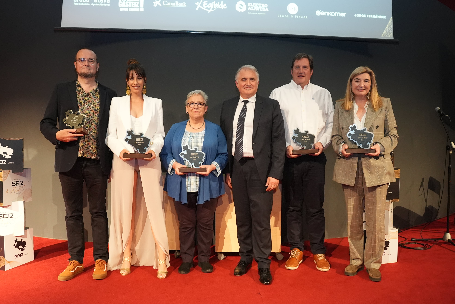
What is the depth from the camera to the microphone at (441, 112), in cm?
378.7
